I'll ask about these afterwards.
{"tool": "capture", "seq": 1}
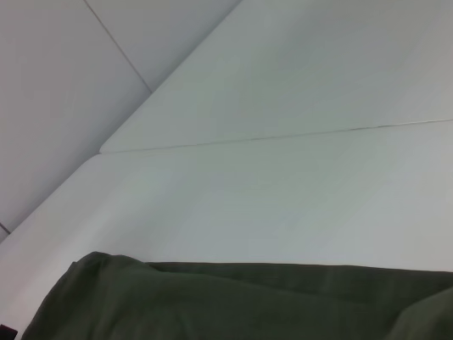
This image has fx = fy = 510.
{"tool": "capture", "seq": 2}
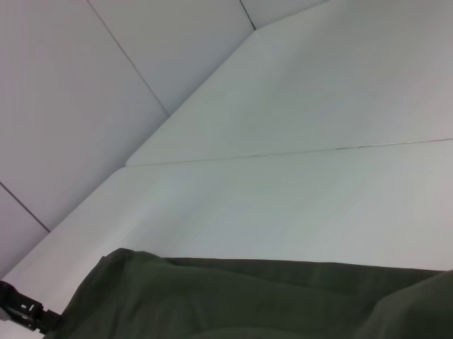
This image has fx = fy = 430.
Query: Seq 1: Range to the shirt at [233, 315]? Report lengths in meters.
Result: 0.413
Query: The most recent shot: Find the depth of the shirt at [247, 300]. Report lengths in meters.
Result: 0.401
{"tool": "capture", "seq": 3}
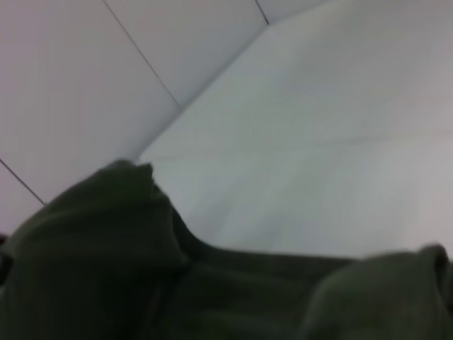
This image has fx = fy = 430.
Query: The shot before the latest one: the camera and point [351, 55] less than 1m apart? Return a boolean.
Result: True
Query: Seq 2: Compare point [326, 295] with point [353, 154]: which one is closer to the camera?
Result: point [326, 295]
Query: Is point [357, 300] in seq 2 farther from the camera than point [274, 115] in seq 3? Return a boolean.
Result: False
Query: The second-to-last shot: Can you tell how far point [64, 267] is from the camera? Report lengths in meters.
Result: 0.697
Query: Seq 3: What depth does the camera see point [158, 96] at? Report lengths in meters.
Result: 1.035
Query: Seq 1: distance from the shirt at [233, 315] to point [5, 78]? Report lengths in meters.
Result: 0.661
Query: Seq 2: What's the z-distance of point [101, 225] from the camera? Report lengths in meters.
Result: 0.749
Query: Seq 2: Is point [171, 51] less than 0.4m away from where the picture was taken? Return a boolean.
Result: False
